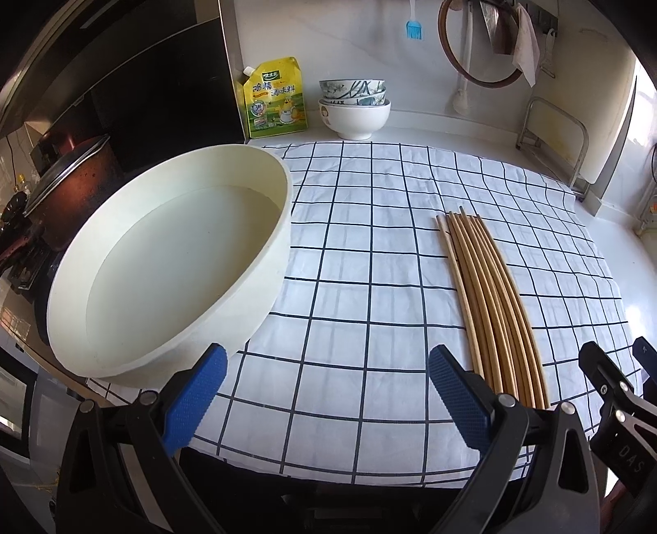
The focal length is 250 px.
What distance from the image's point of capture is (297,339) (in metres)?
0.19

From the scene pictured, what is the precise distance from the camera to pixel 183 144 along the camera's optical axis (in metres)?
0.44

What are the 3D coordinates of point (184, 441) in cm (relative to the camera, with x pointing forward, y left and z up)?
(6.1, 4.9, -5.6)

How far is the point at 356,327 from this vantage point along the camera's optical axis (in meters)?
0.20

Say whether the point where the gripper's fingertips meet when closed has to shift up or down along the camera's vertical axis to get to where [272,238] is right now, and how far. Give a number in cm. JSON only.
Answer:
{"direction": "up", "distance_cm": 5.7}

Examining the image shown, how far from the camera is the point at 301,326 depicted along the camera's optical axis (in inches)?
7.90

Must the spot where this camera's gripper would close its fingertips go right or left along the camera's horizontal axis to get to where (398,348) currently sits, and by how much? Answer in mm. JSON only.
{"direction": "right", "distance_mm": 55}

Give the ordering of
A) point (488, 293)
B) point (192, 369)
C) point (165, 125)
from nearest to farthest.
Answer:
point (192, 369), point (488, 293), point (165, 125)

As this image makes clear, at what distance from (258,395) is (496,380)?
182 millimetres

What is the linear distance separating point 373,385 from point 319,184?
26.4cm

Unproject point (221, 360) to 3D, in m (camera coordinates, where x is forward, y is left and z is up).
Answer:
(0.102, 0.048, -0.038)

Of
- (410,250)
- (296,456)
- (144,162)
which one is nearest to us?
(296,456)

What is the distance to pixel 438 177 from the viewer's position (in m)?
0.33

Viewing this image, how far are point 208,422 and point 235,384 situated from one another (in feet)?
0.13

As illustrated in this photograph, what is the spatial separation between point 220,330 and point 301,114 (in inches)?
19.22

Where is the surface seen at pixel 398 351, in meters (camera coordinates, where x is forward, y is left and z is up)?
(0.182, -0.054, -0.058)

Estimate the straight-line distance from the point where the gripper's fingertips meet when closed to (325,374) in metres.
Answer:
0.06

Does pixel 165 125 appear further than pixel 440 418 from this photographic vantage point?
Yes

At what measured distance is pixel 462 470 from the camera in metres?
0.12

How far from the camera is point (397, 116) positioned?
46.2 cm

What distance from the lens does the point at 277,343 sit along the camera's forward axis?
0.19 meters

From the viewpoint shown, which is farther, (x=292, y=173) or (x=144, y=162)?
(x=144, y=162)

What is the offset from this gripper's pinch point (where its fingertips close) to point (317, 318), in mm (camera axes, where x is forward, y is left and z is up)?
(74, 9, 0)

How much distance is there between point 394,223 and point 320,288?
0.383 ft

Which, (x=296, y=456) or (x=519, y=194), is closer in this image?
(x=296, y=456)

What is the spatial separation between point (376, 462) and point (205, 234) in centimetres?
25.9

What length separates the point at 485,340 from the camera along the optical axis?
0.17 metres
